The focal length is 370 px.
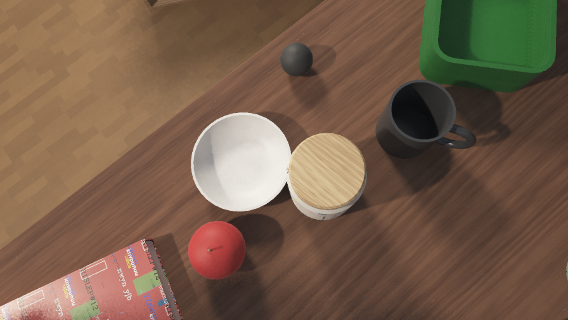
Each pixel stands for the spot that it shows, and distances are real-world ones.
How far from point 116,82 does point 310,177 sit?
1283mm

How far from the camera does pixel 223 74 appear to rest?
139.8 centimetres

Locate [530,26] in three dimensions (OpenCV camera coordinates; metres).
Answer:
(0.320, -0.173, 0.487)

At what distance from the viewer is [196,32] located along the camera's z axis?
56.81 inches

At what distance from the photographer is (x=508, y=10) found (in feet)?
1.662

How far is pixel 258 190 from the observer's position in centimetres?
46.8

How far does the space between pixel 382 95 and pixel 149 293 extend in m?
0.375

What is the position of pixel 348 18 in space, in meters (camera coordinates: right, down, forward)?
(0.090, -0.197, 0.521)

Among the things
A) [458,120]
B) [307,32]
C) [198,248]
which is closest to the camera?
[198,248]

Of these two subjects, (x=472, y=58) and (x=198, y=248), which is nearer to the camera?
(x=198, y=248)

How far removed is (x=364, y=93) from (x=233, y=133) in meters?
0.180

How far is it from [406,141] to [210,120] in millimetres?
251

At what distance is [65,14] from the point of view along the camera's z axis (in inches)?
58.84

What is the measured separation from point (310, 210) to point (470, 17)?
0.358 metres

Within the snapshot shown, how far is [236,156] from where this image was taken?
48.2 centimetres

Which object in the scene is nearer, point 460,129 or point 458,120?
point 460,129

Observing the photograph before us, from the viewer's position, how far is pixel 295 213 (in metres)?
0.465

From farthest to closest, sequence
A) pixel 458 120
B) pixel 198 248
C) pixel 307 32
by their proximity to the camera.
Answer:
pixel 307 32, pixel 458 120, pixel 198 248

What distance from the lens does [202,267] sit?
1.325 feet

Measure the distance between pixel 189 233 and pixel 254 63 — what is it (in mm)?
241

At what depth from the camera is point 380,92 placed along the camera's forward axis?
0.494 metres

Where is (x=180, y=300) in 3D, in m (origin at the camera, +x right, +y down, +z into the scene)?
(-0.124, 0.168, 0.450)

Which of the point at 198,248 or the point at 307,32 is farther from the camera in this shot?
the point at 307,32
